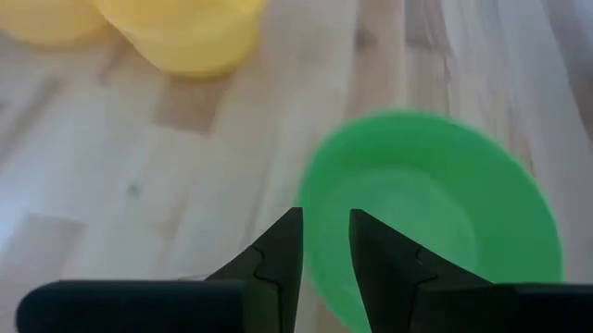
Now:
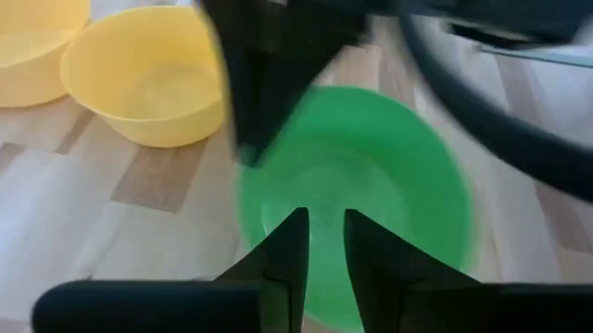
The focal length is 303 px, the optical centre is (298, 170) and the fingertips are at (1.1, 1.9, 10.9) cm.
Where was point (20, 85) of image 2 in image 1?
[58, 17]
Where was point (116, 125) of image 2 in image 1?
[145, 51]
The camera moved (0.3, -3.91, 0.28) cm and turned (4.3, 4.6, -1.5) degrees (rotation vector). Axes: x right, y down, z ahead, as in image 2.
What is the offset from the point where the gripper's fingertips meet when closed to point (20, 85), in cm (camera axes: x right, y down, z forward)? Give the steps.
In image 1: (58, 17)
Lens distortion: small
Corrected for the turn = (58, 17) rotated by (-4.3, -4.6, 1.5) degrees = (30, 29)
Parallax in y = 29 - 85 = -56 px
Pixels from centre = 29 - 170 = -141 px
Depth = (focal length * move down - pixels from centre * move ahead) / parallax = (303 * (-3.91) - (-141) * 0.28) / (-56) = (-1184.73 - (-39.48)) / (-56) = -1145.25 / (-56) = 20.5 cm
Right of the camera ≈ -19.1 cm
Down from the camera ≈ -5.8 cm
Offset = (right, down, depth) - fingertips = (-19.1, -5.8, 20.5) - (1.1, 1.9, 10.9) = (-20.2, -7.7, 9.6) cm
Between the fingers? no
